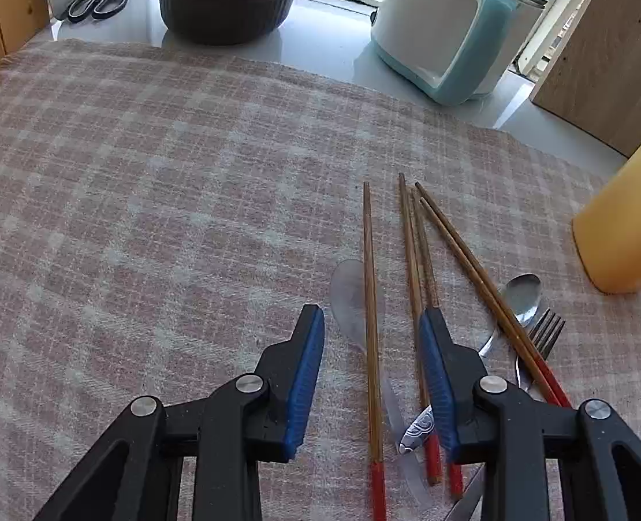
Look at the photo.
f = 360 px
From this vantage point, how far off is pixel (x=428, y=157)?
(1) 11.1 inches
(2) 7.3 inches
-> 1
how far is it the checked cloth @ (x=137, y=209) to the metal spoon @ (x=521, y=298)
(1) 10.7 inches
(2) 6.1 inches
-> 1
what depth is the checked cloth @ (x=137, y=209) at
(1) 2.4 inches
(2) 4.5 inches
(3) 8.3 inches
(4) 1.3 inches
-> 3
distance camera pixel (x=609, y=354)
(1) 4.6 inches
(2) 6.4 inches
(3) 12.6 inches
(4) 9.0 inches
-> 4
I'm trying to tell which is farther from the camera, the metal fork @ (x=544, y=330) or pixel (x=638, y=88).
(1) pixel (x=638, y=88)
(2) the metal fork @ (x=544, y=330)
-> 1
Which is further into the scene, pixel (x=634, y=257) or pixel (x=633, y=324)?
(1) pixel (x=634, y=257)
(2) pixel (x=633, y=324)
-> 2
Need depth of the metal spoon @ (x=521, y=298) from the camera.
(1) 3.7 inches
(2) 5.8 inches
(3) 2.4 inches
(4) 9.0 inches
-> 4
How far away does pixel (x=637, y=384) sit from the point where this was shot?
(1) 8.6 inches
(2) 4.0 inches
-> 1
